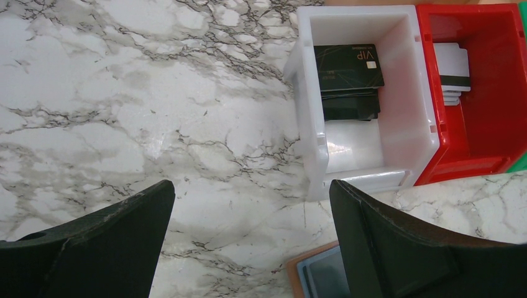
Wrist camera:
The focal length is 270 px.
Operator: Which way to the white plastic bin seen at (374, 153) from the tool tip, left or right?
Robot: Right.
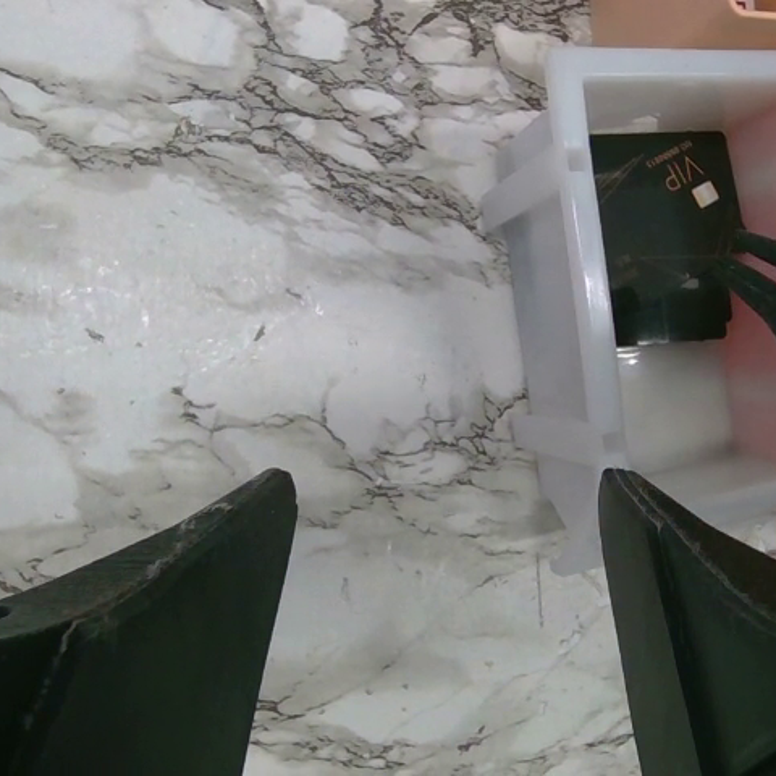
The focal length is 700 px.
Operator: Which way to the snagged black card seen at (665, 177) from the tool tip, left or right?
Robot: Right.
